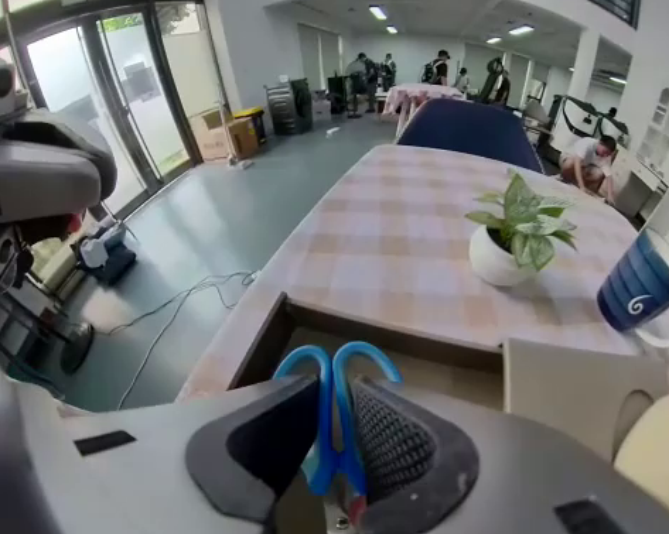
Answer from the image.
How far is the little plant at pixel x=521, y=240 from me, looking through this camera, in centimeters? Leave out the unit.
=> 12.2
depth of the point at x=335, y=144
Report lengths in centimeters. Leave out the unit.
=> 264.6
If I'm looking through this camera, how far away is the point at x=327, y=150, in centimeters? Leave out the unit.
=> 250.9
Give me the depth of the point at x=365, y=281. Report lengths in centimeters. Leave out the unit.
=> 18.2
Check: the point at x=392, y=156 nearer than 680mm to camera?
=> Yes
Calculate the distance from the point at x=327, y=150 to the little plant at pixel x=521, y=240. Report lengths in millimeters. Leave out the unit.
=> 2803
